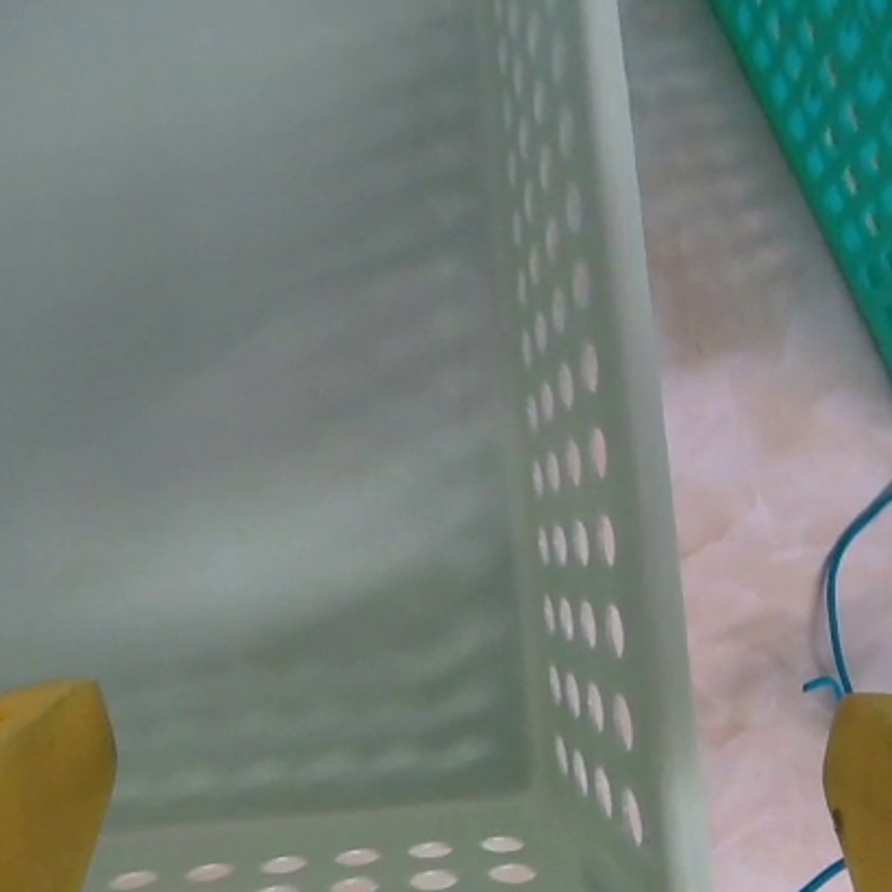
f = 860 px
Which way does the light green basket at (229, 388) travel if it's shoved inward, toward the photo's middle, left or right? right
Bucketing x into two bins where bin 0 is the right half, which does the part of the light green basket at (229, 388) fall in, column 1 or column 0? column 1
